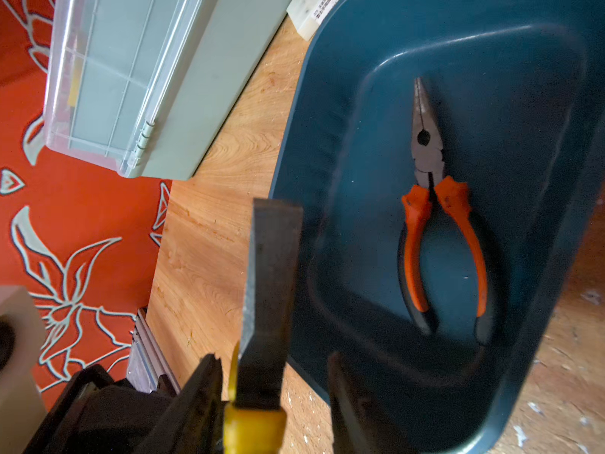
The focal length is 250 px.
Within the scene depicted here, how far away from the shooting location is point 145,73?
11.45 inches

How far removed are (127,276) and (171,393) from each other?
0.930ft

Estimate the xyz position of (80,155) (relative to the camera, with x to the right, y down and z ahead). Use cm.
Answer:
(-32.0, -9.6, 32.9)

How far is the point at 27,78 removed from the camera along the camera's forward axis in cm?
37.4

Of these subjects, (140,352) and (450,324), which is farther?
(140,352)

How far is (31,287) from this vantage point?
0.440 metres

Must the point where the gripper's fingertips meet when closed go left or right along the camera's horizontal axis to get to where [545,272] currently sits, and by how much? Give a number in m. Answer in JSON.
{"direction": "right", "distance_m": 0.103}

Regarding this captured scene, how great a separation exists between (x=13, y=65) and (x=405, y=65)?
58.8 cm

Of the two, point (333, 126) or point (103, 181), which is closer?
point (333, 126)

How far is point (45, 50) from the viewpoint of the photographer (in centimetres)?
38.2

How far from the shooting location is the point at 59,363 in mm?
504

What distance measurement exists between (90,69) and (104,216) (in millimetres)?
334

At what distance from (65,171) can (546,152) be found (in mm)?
656

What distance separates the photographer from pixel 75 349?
0.519m

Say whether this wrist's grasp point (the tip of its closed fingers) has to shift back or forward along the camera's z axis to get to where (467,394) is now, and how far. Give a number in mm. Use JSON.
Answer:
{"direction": "forward", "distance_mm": 66}

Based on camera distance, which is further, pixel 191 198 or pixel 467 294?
pixel 191 198

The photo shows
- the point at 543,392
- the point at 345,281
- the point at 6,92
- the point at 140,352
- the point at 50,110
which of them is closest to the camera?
the point at 543,392

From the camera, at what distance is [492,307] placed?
0.155 m

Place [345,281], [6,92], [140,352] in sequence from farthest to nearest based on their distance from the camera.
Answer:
[140,352] > [6,92] > [345,281]

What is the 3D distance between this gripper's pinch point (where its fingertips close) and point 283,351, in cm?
2.4

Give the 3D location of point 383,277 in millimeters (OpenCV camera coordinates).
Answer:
(62, 37, 209)

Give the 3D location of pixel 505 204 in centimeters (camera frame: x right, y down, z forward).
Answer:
(11.8, -1.3, 16.5)

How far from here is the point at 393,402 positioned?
0.161m

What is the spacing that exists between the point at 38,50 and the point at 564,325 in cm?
70.5

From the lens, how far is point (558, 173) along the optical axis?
0.502 ft

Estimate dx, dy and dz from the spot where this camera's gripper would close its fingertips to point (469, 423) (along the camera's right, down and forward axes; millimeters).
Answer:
(83, 31, 26)

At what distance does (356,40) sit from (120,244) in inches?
23.22
